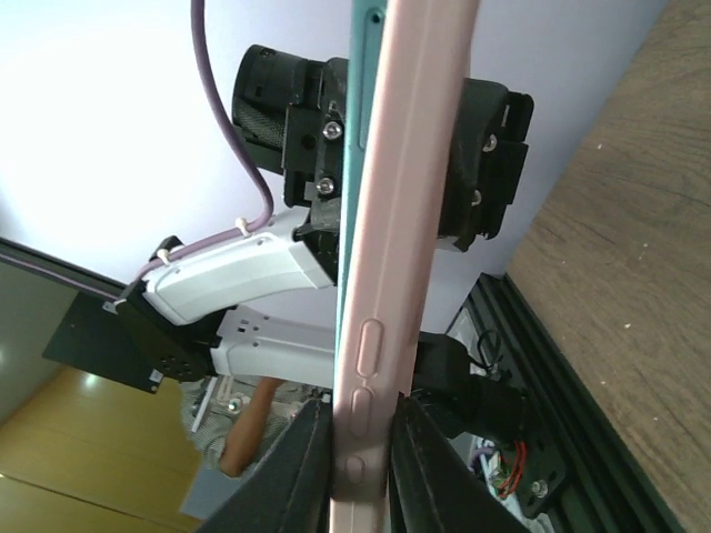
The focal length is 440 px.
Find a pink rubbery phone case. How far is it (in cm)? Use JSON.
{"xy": [428, 32], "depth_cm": 6.3}
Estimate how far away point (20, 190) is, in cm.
70.7
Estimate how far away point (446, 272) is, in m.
0.75
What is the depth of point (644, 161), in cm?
44.4
